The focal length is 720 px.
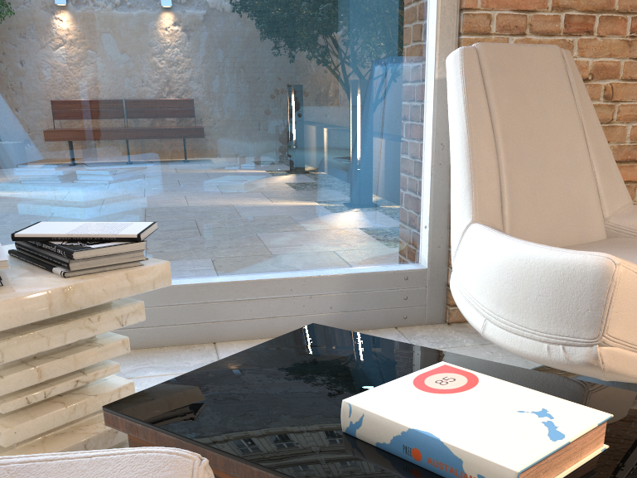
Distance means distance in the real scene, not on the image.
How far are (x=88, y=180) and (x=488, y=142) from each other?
1315mm

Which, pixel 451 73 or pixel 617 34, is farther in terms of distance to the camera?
pixel 617 34

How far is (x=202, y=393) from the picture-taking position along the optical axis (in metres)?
1.29

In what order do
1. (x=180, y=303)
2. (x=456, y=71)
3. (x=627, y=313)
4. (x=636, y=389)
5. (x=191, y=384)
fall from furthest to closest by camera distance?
(x=180, y=303)
(x=456, y=71)
(x=636, y=389)
(x=627, y=313)
(x=191, y=384)

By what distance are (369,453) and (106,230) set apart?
0.88m

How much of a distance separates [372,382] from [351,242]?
1.45 meters

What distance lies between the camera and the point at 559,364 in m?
1.57

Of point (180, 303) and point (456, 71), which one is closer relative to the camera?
point (456, 71)

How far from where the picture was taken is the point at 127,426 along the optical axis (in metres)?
1.21

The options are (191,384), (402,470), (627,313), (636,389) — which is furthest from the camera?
(636,389)

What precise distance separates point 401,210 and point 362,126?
337 mm

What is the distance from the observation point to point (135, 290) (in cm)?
160

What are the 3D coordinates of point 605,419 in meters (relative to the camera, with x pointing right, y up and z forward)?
(0.42, -0.26, 1.02)

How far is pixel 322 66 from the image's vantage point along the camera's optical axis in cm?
262

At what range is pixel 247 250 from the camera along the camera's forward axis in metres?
2.68

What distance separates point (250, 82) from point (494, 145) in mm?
878

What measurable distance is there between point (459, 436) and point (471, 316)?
3.18ft

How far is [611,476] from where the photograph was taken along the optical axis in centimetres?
96

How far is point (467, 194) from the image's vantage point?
211cm

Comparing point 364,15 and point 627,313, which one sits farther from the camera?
point 364,15

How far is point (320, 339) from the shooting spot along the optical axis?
1587mm

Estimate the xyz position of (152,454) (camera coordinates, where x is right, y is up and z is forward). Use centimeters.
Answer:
(-16, -20, 66)

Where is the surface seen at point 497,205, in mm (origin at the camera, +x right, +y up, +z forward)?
(520, 96, 2137)
